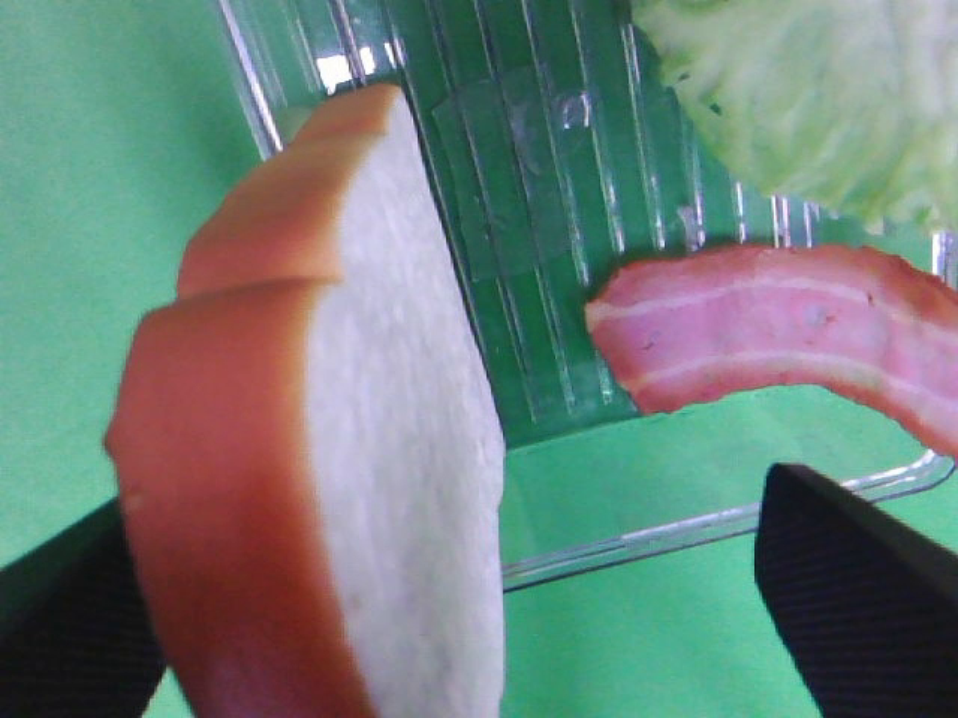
Operator: Tell me whether the lettuce leaf at (824, 100) needs to go down or up in the image to reach the bacon strip at (710, 325).
Robot: Down.
Operator: If the gripper wants to line up with the lettuce leaf at (824, 100), which way should it move laterally?
Robot: Right.
Operator: Is the gripper on the left-hand side of the bacon strip at (710, 325)? Write 1 for yes and 0 for no.
Robot: 1
